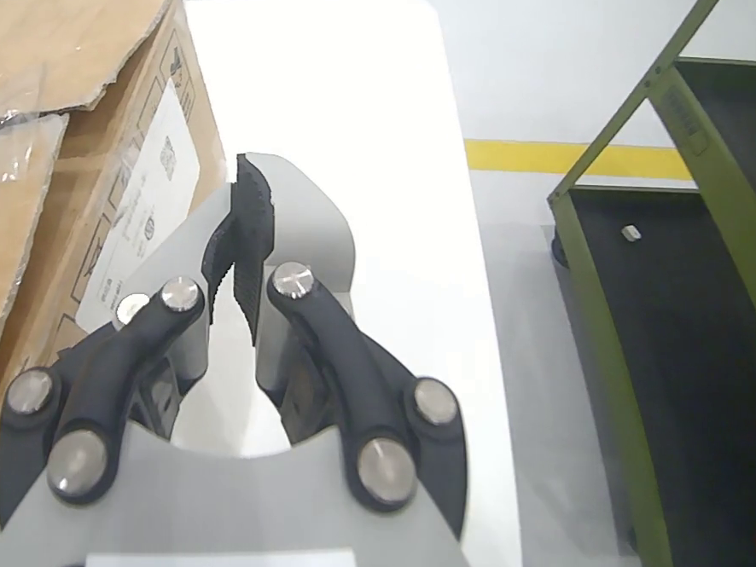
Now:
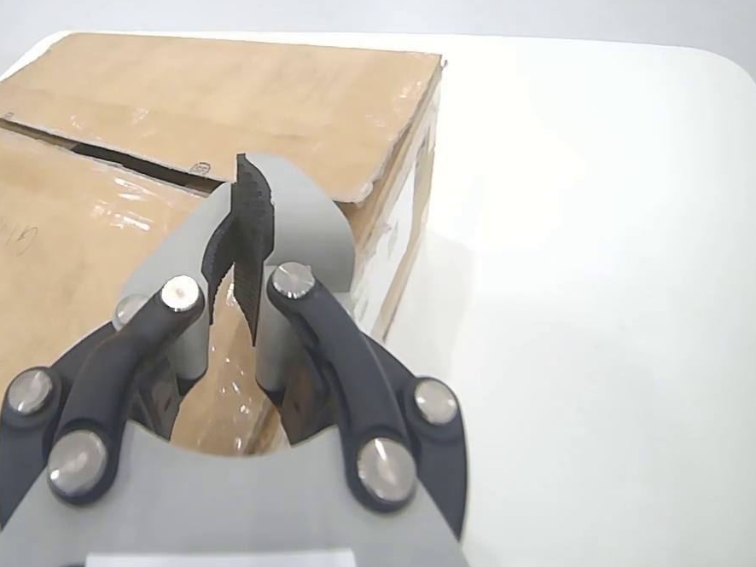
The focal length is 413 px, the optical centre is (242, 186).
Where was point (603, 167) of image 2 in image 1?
[310, 90]
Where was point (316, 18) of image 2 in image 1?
hidden
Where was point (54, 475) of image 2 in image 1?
on the gripper
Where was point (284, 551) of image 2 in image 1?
on the gripper
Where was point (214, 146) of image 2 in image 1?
out of view
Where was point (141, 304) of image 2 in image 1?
on the gripper
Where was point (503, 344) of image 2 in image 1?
hidden
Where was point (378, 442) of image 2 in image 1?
on the gripper
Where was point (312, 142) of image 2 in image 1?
out of view
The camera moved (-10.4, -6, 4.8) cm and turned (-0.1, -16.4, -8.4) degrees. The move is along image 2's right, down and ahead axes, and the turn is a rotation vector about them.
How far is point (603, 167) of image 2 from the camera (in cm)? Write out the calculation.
Match in image 1: (310, 90)
Lens distortion: too large to triangulate
Depth by eye: about 31.2 cm
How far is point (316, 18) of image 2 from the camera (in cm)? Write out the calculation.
Match in image 1: hidden, so can't triangulate
Depth by eye: about 162.2 cm
